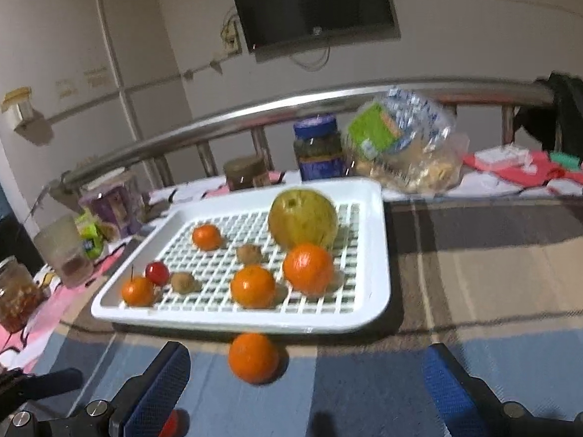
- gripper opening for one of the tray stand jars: 0.068 m
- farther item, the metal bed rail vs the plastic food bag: the metal bed rail
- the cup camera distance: 0.385 m
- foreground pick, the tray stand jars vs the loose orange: the loose orange
